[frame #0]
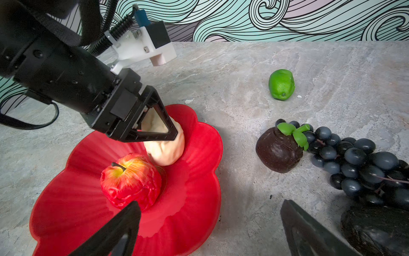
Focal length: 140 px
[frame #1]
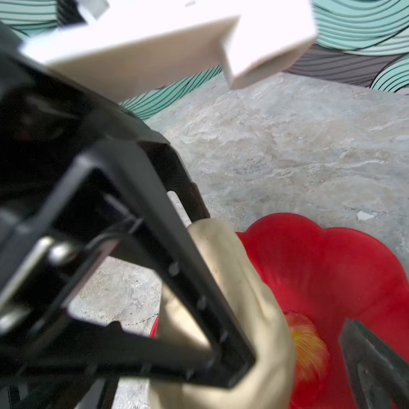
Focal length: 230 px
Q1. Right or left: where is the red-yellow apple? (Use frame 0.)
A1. left

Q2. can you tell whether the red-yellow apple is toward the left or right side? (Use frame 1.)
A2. right

